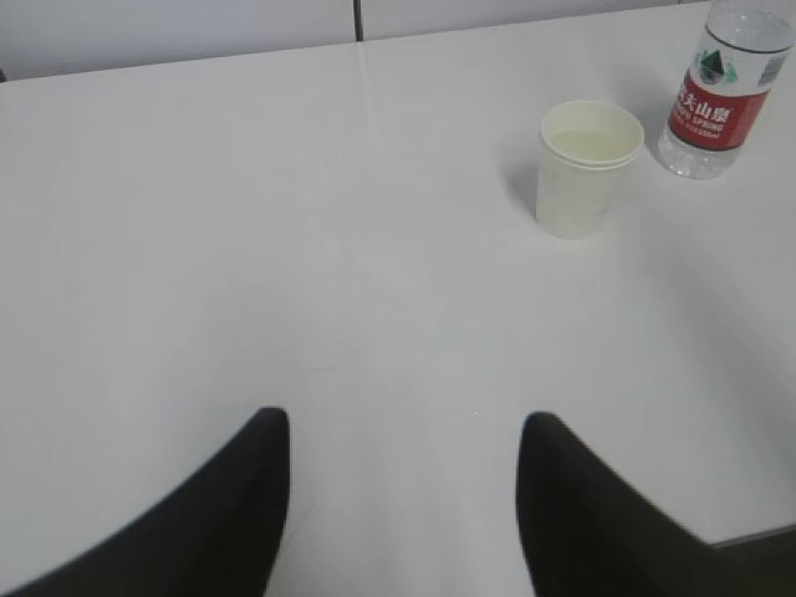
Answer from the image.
1. How far off is the cup from whoever took this picture?
Looking through the camera, the cup is about 0.405 m away.
2. How far off is the bottle from whoever took this picture?
Looking through the camera, the bottle is about 0.456 m away.
3. The cup width?
Edge to edge, the cup spans 0.058 m.
4. The cup length?
The physical length of the cup comes to roughly 0.099 m.
